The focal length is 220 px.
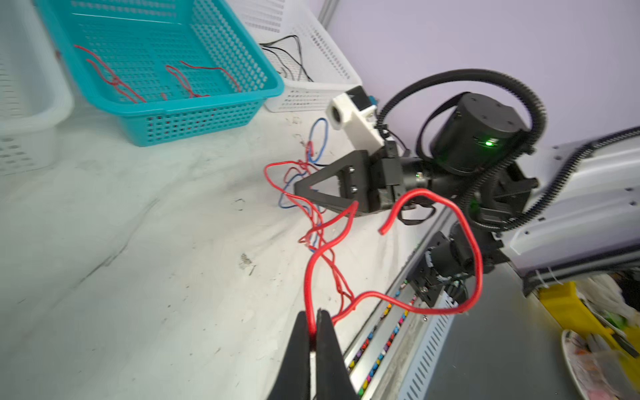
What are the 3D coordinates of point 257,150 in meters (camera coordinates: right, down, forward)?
(-0.110, -0.084, 0.436)

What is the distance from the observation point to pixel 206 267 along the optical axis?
30.0cm

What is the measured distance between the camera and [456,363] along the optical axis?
1.349ft

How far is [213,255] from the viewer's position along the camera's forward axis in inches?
12.23

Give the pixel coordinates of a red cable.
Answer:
(306, 287)

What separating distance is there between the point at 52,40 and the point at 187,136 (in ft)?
0.524

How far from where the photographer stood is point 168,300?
0.870 ft

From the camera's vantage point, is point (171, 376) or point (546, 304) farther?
point (546, 304)

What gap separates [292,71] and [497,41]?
506 mm

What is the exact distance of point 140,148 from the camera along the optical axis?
334 millimetres

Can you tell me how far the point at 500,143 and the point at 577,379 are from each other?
0.692m

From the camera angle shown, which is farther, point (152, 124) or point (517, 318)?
point (517, 318)

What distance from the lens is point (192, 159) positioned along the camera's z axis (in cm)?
36.4

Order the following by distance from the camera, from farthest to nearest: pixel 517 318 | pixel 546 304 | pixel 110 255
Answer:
pixel 546 304
pixel 517 318
pixel 110 255

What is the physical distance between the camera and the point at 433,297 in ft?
1.487

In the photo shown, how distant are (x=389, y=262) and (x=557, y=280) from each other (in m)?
0.523

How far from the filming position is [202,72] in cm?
45.6

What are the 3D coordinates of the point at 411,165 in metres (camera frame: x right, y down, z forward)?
(0.111, -0.034, 0.257)
